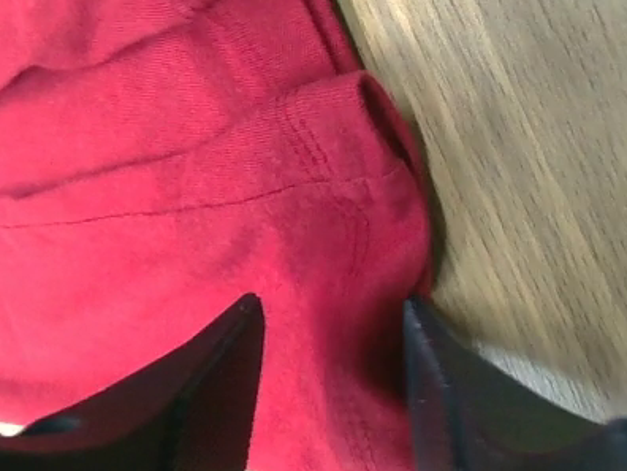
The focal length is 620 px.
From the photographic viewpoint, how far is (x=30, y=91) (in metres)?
0.217

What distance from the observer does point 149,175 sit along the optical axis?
19.2 centimetres

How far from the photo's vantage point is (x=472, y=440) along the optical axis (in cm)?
6.4

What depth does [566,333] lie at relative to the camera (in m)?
0.132

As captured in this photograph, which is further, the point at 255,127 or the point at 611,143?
the point at 255,127

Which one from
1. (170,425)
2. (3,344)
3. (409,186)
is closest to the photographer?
(170,425)

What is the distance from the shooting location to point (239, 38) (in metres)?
0.153

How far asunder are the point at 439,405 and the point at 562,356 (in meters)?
0.065

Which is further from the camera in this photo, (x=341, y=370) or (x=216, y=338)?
(x=341, y=370)

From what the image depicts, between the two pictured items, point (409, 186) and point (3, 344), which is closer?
point (409, 186)

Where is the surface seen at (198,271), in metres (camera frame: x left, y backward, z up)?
(0.034, -0.189, -0.011)

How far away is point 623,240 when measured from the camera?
0.392ft

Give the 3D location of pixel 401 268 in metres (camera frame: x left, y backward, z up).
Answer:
(-0.021, -0.143, -0.008)

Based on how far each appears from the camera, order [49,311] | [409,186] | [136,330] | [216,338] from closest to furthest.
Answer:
[216,338] < [409,186] < [136,330] < [49,311]

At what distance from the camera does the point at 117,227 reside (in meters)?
0.209

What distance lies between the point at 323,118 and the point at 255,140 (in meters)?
0.023

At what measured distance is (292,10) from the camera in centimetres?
14.4

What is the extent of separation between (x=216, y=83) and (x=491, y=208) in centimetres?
7.9

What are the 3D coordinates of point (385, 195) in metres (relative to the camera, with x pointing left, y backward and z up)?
(-0.017, -0.140, 0.009)

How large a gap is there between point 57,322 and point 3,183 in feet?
0.188

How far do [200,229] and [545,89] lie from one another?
10.4 centimetres

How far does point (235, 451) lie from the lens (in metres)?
0.112

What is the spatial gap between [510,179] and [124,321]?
14.7cm
